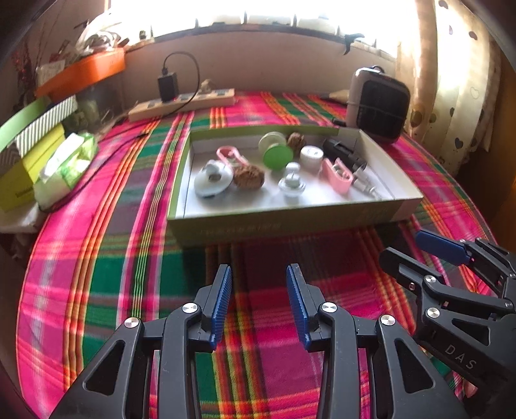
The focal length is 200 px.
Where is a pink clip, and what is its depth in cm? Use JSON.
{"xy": [339, 176], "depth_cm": 19.8}
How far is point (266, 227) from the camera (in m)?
0.146
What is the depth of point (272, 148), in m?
0.198
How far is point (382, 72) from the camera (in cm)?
24.6
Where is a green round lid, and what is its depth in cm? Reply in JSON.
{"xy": [278, 156], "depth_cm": 20.6}
